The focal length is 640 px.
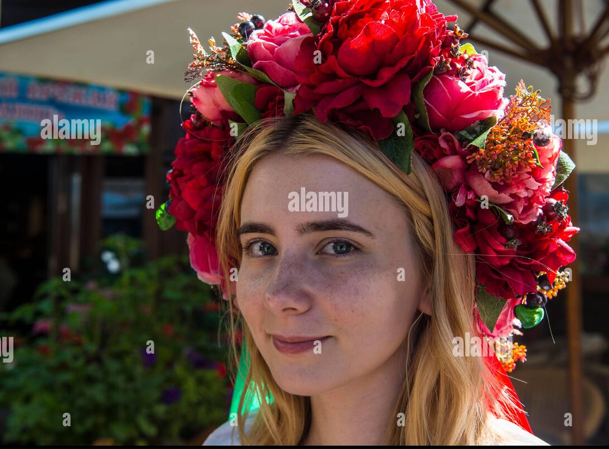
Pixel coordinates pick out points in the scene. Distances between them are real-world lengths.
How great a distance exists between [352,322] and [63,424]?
2395mm

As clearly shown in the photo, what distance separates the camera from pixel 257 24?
4.67 ft

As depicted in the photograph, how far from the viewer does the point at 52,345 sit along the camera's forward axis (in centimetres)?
341

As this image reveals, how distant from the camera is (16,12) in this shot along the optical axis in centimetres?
543

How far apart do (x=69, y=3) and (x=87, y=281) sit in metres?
2.51

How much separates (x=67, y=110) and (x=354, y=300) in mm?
4271

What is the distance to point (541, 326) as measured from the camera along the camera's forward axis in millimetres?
6029

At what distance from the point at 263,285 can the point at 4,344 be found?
9.54 ft

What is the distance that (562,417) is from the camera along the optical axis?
3373mm

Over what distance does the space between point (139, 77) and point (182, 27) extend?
398 millimetres

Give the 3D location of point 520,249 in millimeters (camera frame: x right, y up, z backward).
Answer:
(438, -50, -1286)

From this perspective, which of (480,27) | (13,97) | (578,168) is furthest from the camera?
(13,97)

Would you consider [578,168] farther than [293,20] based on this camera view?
Yes

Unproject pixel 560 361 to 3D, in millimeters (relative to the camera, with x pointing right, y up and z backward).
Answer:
(1740, -929, -4294)

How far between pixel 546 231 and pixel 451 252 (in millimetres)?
190

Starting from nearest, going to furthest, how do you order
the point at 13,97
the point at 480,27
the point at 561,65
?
the point at 561,65 < the point at 480,27 < the point at 13,97

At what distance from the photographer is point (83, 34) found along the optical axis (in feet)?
9.33

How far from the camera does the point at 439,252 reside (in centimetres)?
128

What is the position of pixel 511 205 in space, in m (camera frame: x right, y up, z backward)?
(0.41, 0.04, -1.24)

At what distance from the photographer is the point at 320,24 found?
1.24 meters

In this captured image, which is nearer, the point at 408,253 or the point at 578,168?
the point at 408,253

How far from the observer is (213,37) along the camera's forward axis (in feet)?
9.20
